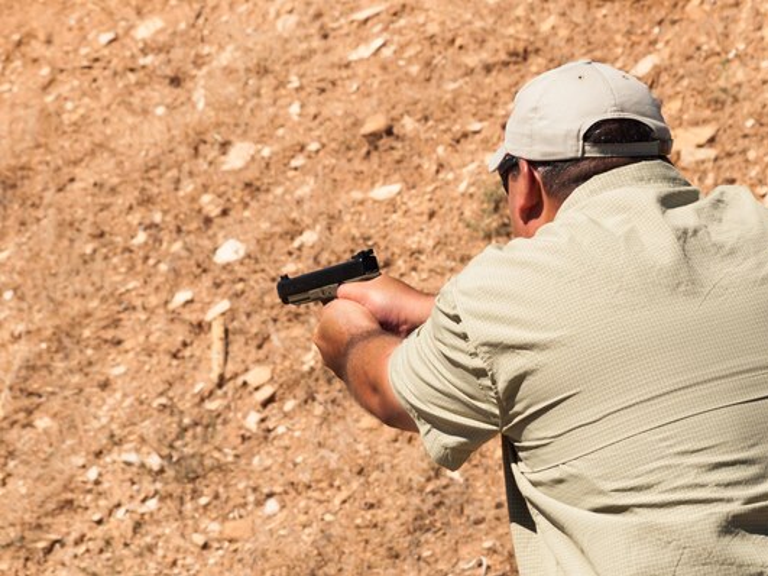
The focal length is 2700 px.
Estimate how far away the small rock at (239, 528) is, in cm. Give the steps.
Edge pixels: (221, 532), (253, 528)
Real size ≈ 10.7 cm
Apparent size = √((253 - 221)² + (532 - 528)²) = 32 px
Distance from the camera = focal length × real size / apparent size = 2700 × 10.7 / 32 = 902.8 cm
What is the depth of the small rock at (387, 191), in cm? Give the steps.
Edge pixels: (368, 197), (402, 187)
Real size ≈ 13.1 cm
Apparent size = √((402 - 368)² + (197 - 187)²) = 35 px
Distance from the camera = focal length × real size / apparent size = 2700 × 13.1 / 35 = 1010.6 cm
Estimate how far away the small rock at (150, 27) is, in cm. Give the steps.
Edge pixels: (134, 38), (161, 18)
Real size ≈ 15.0 cm
Apparent size = √((161 - 134)² + (38 - 18)²) = 34 px
Distance from the camera = focal length × real size / apparent size = 2700 × 15.0 / 34 = 1191.2 cm
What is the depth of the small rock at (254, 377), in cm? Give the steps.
Edge pixels: (243, 383), (271, 367)
Real size ≈ 11.1 cm
Apparent size = √((271 - 243)² + (383 - 367)²) = 32 px
Distance from the camera = focal length × real size / apparent size = 2700 × 11.1 / 32 = 936.6 cm
